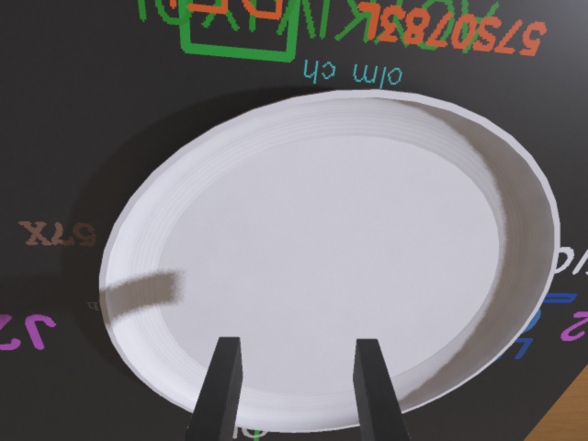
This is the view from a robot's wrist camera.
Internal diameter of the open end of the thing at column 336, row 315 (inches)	6.5 inches
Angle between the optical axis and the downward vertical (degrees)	34 deg
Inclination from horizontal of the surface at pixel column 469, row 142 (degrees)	26 deg
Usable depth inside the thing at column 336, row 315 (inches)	0.4 inches
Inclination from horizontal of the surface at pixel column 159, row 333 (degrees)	18 deg
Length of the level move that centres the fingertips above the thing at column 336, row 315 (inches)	1.1 inches
